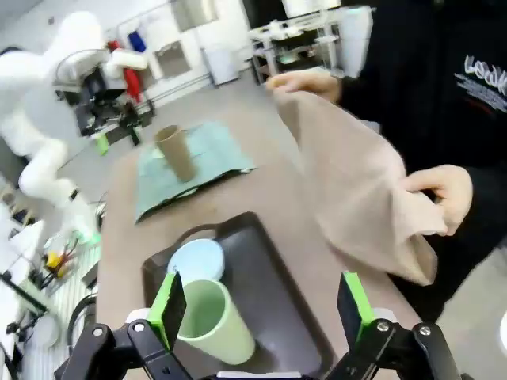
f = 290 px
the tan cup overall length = 17 centimetres.
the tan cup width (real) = 7 centimetres.
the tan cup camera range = 73 centimetres.
